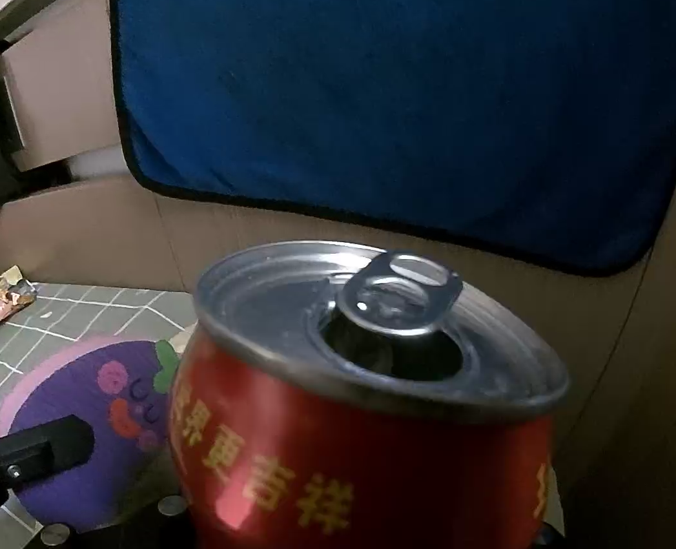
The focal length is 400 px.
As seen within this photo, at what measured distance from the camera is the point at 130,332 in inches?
10.78

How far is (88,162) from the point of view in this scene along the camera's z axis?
0.293 m

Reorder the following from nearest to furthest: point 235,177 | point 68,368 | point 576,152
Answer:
point 68,368
point 576,152
point 235,177

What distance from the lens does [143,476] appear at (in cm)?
14.1

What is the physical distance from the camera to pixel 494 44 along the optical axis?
0.169 m

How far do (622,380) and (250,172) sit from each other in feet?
1.058

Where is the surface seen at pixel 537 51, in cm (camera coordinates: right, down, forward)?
(10.5, -11.7, 16.3)

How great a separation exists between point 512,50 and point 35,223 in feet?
1.450

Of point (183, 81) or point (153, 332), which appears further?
point (153, 332)

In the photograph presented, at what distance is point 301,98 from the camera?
8.30 inches

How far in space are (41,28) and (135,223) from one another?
200 mm

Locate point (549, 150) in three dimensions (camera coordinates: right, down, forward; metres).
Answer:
(0.116, -0.071, 0.190)

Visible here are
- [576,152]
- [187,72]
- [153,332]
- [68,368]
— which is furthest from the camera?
[153,332]

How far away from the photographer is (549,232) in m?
0.215

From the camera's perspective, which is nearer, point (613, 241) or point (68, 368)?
point (68, 368)

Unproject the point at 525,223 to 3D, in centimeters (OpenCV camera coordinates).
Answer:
(11.1, -3.3, 21.7)

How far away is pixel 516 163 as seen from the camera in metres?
0.200

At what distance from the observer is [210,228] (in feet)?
0.934

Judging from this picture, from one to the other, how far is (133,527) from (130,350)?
0.318 feet

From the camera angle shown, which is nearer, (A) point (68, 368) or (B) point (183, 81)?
(A) point (68, 368)

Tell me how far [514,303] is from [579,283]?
0.160 ft

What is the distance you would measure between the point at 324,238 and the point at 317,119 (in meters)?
0.082

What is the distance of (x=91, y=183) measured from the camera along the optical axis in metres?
0.289
